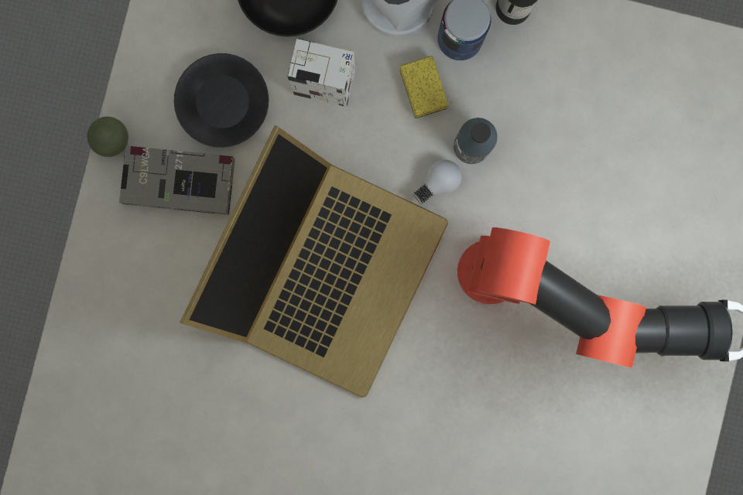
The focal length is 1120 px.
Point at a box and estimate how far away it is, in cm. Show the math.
Location: (177, 180)
Edge pixels: (122, 174), (231, 185)
Size in the image = sqrt((231 - 122)^2 + (185 - 174)^2) = 110 px
Real size: about 18.0 cm
Distance = focal length * real size / size in the image = 1120 * 18.0 / 110 = 183.3 cm
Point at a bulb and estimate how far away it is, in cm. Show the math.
Location: (439, 180)
Edge pixels: (412, 192), (459, 169)
Size in the image = sqrt((459 - 412)^2 + (192 - 169)^2) = 52 px
Real size: about 8.6 cm
Distance = focal length * real size / size in the image = 1120 * 8.6 / 52 = 185.2 cm
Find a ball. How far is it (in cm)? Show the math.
Location: (107, 136)
Edge pixels: (93, 150), (122, 122)
Size in the image = sqrt((122 - 93)^2 + (150 - 122)^2) = 40 px
Real size: about 6.5 cm
Distance = focal length * real size / size in the image = 1120 * 6.5 / 40 = 182.0 cm
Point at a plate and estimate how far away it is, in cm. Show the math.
Location: (221, 100)
Edge pixels: (174, 100), (268, 100)
Size in the image = 268 - 174 = 94 px
Real size: about 15.6 cm
Distance = focal length * real size / size in the image = 1120 * 15.6 / 94 = 185.9 cm
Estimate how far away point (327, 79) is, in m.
1.724
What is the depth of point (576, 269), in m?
1.871
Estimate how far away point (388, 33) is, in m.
1.861
